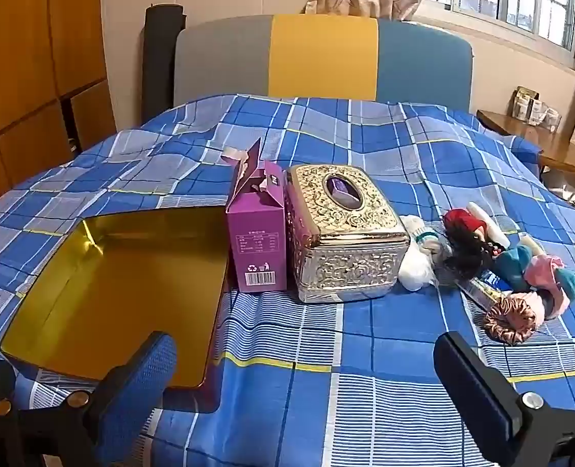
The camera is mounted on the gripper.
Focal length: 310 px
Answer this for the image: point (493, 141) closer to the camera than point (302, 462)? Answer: no
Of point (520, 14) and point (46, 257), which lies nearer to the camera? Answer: The nearer one is point (46, 257).
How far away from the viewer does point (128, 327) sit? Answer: It's 33.8 cm away.
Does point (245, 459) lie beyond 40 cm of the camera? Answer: no
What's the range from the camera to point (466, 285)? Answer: Point (466, 285) sits about 37.7 cm away.
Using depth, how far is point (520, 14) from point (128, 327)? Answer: Best guess: 197.4 cm.
